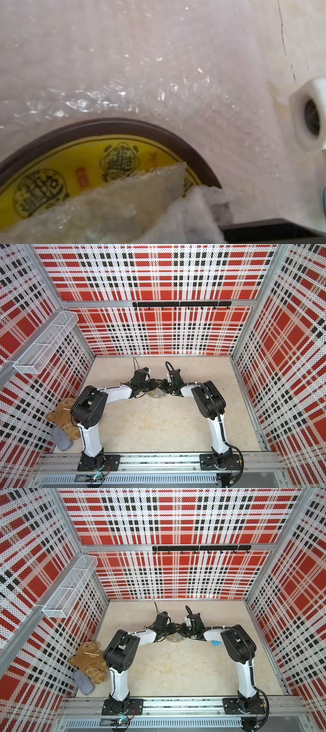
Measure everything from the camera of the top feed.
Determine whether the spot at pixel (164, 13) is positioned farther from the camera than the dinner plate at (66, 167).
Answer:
Yes.
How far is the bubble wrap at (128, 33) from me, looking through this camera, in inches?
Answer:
The bubble wrap at (128, 33) sits about 6.6 in away.
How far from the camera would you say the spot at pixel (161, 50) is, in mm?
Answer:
About 178 mm from the camera.
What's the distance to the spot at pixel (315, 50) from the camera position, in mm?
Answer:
I'd estimate 329 mm.
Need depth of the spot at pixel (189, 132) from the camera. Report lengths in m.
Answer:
About 0.176 m.
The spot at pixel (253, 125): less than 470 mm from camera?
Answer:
Yes.
